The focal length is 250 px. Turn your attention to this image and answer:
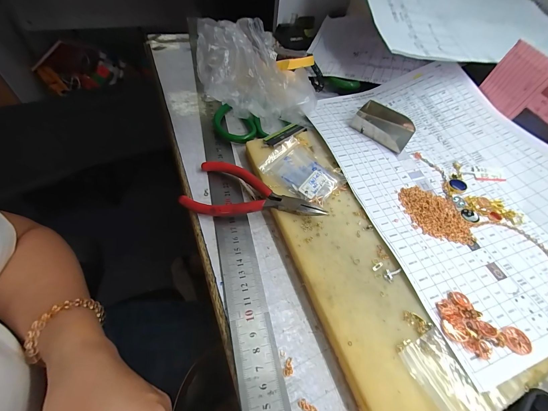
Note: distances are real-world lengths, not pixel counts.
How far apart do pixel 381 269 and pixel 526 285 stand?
11.3 centimetres

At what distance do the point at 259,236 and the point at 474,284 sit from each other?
17.1cm

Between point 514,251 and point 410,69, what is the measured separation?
0.25 meters

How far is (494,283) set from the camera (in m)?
0.19

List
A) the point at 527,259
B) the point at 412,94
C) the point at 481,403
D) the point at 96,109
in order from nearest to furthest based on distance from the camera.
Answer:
the point at 481,403
the point at 527,259
the point at 412,94
the point at 96,109

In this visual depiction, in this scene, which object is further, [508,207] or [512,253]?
[508,207]

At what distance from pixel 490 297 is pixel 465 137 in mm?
181

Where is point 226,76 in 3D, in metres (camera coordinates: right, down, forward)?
(-0.042, -0.116, 0.224)

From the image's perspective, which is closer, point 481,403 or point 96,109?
point 481,403

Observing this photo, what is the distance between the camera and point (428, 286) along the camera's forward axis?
0.18 metres

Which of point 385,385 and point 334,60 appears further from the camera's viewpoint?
point 334,60

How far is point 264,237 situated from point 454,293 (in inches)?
5.89

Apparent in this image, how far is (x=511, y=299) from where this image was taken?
18.7 cm

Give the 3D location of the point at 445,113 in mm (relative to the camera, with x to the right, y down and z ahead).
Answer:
(202, -108, 295)

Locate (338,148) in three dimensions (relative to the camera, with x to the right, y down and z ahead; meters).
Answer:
(0.065, -0.059, 0.255)

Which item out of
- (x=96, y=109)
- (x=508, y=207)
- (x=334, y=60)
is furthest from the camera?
(x=96, y=109)

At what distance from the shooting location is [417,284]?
0.608 feet

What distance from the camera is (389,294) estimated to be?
18.2 centimetres

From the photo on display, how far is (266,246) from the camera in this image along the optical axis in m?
0.21

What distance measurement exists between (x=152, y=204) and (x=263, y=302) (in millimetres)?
960

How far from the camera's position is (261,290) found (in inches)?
7.40

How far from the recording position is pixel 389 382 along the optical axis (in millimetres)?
150

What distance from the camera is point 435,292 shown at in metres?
0.18
